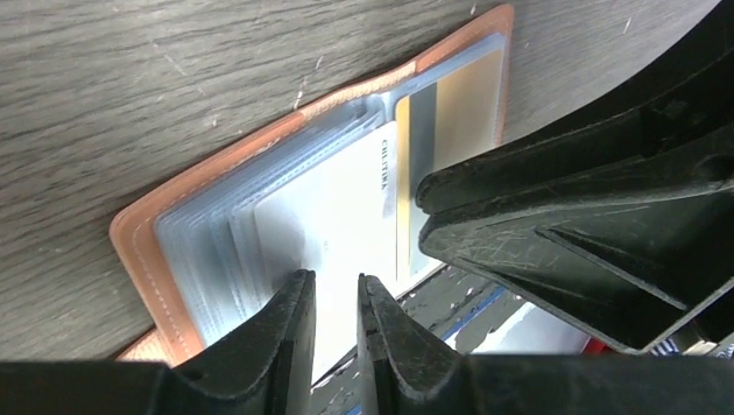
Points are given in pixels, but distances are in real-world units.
distance the spot at pixel x=71, y=177 to the spot at pixel x=355, y=238 ... 8.9 cm
est. distance the spot at pixel x=325, y=337 to the spot at pixel x=390, y=162 ... 6.9 cm
the spot at pixel x=387, y=328 observed depth ... 9.7 cm
camera-to-spot at pixel x=325, y=337 distance ... 18.3 cm
